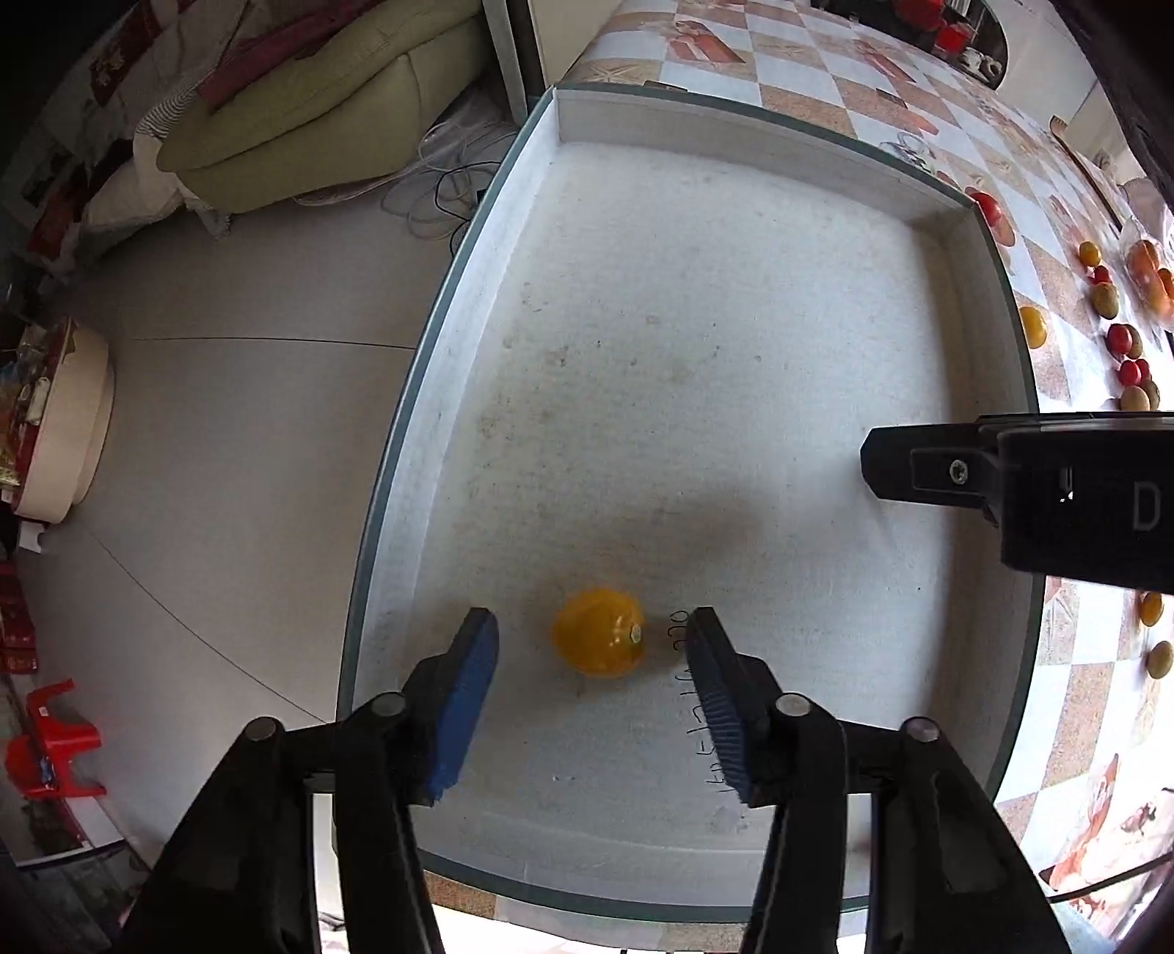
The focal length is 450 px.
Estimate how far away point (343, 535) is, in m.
0.75
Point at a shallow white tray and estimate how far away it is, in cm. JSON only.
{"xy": [734, 133], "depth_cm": 14.4}
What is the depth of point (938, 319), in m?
0.14
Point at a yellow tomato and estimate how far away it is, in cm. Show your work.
Location: (599, 633)
Edge pixels: (551, 629), (642, 634)
Apparent size = sqrt((642 - 551)^2 + (634 - 629)^2) = 91 px
Physical size ≈ 2.4 cm
Distance from the camera = focal length * physical size / apparent size = 450 * 2.4 / 91 = 11.9 cm
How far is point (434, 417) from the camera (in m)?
0.13
